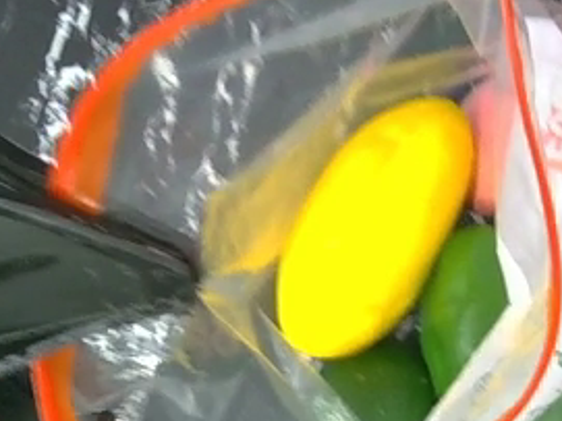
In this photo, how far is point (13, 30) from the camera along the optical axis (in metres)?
0.584

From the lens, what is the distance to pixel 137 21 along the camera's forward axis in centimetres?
52.2

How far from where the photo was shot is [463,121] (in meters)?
0.310

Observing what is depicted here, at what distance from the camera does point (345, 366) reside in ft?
1.145

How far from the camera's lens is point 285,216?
1.089 feet

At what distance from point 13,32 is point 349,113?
35.6 centimetres

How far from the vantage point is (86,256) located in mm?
187

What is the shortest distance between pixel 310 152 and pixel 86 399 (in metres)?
0.136

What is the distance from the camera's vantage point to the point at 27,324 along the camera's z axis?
0.195 meters

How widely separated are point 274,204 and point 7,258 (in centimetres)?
15.6

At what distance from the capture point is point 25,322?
0.637 feet

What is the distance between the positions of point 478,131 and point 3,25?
0.405 meters

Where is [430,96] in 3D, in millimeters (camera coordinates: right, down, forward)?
(55, -41, 316)

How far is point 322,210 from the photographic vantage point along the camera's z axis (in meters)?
0.322

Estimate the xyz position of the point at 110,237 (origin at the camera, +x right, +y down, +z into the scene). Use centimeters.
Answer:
(-4.0, 0.6, 18.7)

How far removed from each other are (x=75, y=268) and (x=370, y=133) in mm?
154

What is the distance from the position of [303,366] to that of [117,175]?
0.583ft

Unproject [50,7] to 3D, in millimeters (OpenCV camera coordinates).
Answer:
(-158, -137, 567)
